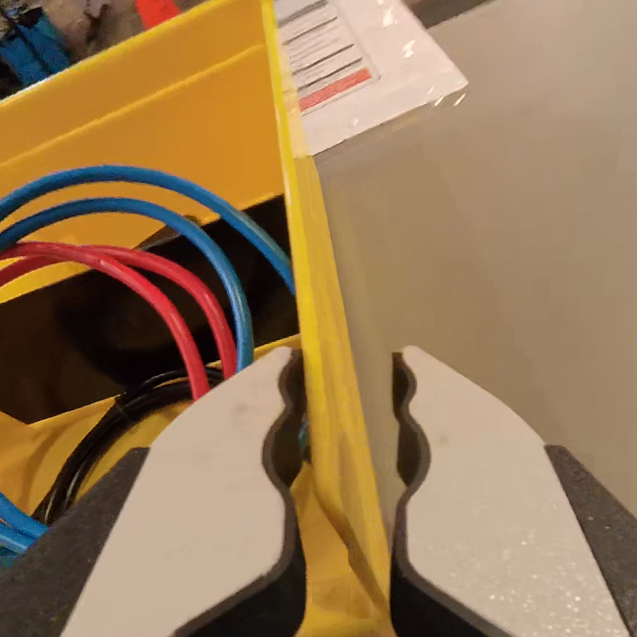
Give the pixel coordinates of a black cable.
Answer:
(100, 448)

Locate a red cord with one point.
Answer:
(155, 261)

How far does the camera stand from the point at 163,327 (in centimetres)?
25.0

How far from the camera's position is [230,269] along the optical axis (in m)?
0.193

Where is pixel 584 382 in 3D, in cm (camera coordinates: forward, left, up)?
(20.2, -10.6, -2.7)

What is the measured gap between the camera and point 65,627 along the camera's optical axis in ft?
0.201

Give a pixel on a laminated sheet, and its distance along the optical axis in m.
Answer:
(358, 54), 0.440 m

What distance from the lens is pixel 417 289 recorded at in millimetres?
265

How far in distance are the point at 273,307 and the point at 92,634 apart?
0.195 meters

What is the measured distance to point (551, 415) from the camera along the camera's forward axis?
198 millimetres

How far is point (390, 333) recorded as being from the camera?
254 mm

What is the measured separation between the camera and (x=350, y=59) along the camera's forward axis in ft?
1.447

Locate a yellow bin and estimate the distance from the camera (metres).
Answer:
(155, 95), 0.322 metres

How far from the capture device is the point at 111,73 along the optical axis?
31.3cm

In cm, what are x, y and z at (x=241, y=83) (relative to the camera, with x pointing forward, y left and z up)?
(31.9, 4.1, 12.6)

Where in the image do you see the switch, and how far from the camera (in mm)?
(73, 339), 251 mm
